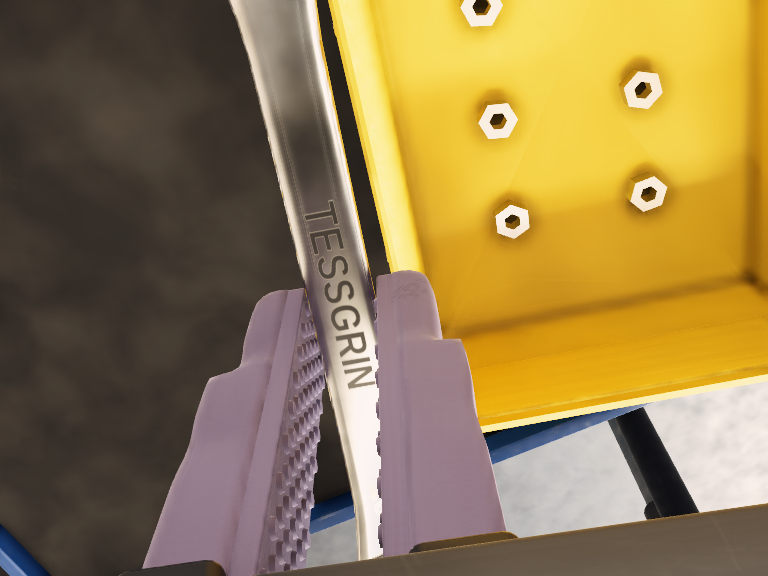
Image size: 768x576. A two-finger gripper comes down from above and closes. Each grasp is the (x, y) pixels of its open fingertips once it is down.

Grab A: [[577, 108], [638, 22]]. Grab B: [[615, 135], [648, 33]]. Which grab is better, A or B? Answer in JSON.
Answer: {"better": "B", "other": "misses"}

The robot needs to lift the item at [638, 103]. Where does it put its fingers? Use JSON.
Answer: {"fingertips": [[607, 127], [669, 42]]}

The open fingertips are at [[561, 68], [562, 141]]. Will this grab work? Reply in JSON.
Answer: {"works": false, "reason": "misses"}

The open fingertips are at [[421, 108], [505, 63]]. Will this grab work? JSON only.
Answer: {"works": false, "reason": "misses"}

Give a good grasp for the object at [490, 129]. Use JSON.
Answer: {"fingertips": [[455, 140], [536, 91]]}

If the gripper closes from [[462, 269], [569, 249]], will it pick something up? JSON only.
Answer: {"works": false, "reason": "misses"}

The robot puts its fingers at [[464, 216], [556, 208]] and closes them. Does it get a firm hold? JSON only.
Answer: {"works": true}

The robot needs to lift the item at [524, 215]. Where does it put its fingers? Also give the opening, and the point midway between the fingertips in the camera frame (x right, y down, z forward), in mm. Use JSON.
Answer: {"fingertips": [[469, 233], [552, 196]], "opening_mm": 37, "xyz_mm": [52, -30, 303]}

